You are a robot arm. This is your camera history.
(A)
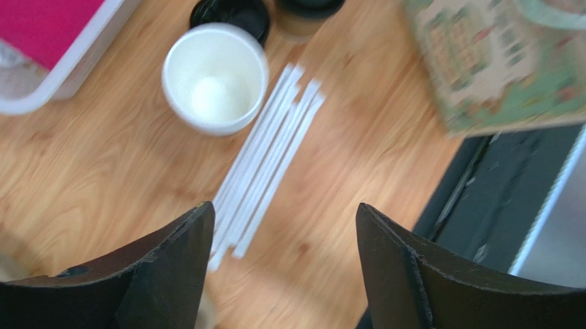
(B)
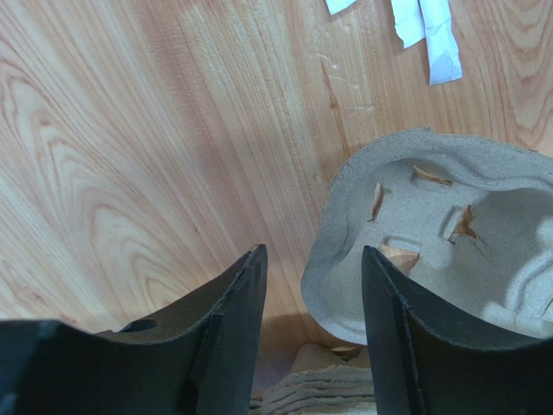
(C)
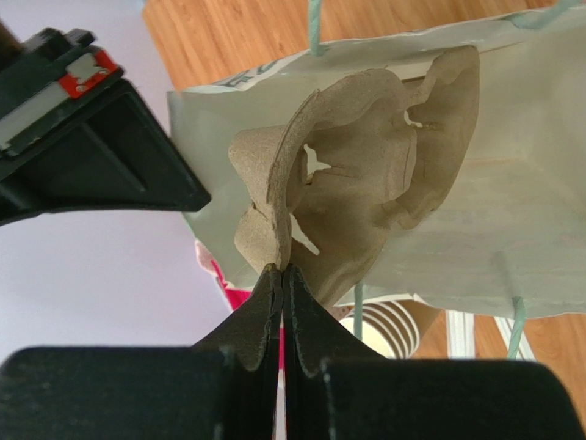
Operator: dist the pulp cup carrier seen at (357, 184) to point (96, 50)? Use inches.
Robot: Around 4.5 in, point to point.
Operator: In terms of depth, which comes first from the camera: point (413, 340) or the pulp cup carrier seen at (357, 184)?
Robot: It's the pulp cup carrier seen at (357, 184).
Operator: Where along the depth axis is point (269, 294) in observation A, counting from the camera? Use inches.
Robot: It's 16.3 in away.
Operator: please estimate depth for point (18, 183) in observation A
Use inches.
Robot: 15.0 in from the camera.
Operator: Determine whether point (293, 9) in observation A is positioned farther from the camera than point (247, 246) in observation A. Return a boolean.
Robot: False
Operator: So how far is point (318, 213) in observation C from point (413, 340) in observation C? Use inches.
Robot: Looks like 13.8 in.
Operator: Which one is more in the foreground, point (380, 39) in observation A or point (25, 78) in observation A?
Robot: Should be point (25, 78) in observation A.
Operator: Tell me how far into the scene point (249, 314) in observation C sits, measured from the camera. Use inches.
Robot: About 3.7 in from the camera.
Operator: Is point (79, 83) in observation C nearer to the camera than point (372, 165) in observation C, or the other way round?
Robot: It looks like point (79, 83) in observation C is nearer.
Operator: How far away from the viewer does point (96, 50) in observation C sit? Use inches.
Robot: Its depth is about 5.4 in.
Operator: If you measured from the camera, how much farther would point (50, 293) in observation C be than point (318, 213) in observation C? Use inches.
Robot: The gap is 18.0 in.
